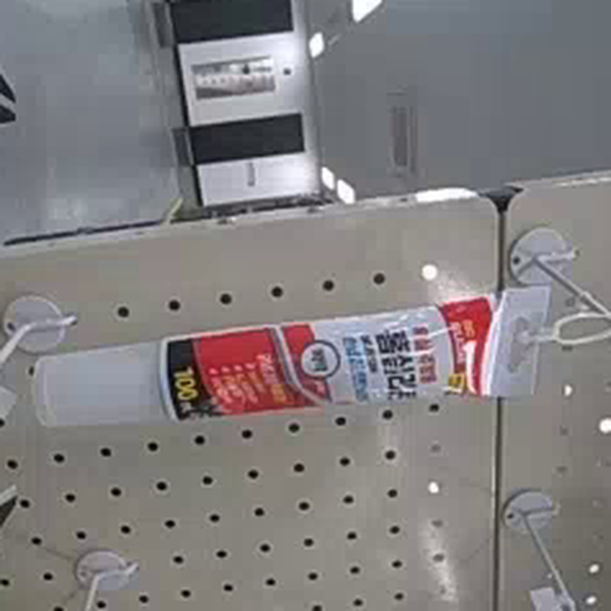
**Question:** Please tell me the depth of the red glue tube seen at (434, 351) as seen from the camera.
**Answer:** Its depth is about 21.9cm.

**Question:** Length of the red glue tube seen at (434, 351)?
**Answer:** I'd guess 20.3cm.

